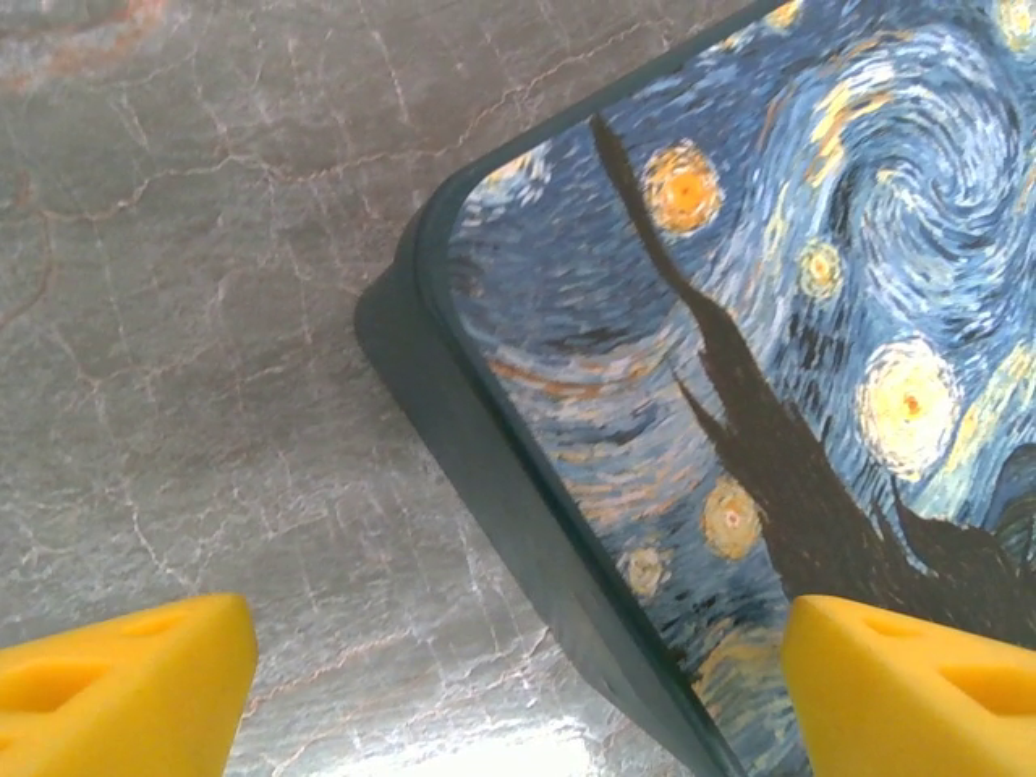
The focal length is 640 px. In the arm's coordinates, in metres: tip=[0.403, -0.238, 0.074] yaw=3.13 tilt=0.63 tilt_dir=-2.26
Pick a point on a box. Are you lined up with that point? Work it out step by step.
Box: at (777, 324)
Going straight down, the gripper lands at: (413, 544)
Gap right in the image ≈ 0.035 m
Gap up in the image ≈ 0.044 m
Image right, in the arm's axes = (cos(yaw), sin(yaw)) = (cos(3.13), sin(3.13)) = (-1.000, 0.012)
Image up, in the arm's axes = (-sin(yaw), cos(yaw)) = (-0.012, -1.000)
Move = gap right × image right + gap up × image up = 0.035 × (-1.000, 0.012) + 0.044 × (-0.012, -1.000) = (-0.036, -0.044) m
Goal = tip + move = (0.403, -0.238) + (-0.036, -0.044) = (0.367, -0.282) m
Length of the move = √((-0.036)² + (-0.044)²) = 0.057 m
Lined up (within 0.02 m)? 0.057 ≥ 0.02, so no
